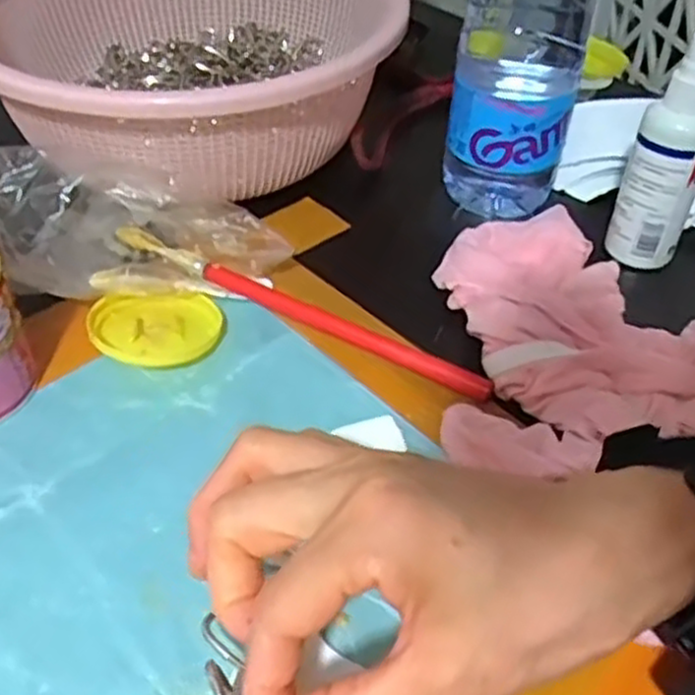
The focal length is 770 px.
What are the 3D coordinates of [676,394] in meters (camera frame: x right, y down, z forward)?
(0.155, 0.022, 0.369)

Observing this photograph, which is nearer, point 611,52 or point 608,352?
point 608,352

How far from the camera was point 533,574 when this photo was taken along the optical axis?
0.696 ft

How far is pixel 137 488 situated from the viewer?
1.106ft

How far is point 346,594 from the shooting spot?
0.706ft

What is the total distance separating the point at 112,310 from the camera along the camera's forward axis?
40.3cm

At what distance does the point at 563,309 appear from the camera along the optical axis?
0.384 meters

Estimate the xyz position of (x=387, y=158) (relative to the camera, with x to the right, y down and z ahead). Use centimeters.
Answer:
(2.8, -13.1, 52.8)

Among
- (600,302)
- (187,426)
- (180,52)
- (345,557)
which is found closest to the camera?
(345,557)

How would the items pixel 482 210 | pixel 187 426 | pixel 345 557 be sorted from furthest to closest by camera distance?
pixel 482 210
pixel 187 426
pixel 345 557

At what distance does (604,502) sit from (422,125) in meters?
0.377

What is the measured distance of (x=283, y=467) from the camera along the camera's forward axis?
0.827 feet

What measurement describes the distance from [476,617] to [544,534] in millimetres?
31

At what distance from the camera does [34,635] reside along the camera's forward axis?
28.9cm

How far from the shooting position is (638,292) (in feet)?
1.645

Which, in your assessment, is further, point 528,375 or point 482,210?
point 482,210

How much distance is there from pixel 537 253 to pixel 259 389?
177 mm

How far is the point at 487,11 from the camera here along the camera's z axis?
439 mm

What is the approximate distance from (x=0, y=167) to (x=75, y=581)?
0.219 m

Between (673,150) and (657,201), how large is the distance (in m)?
0.031

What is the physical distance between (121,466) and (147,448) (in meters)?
0.014

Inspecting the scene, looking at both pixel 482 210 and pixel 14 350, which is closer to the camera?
pixel 14 350

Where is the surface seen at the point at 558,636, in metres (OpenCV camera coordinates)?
(0.057, 0.078, 0.214)
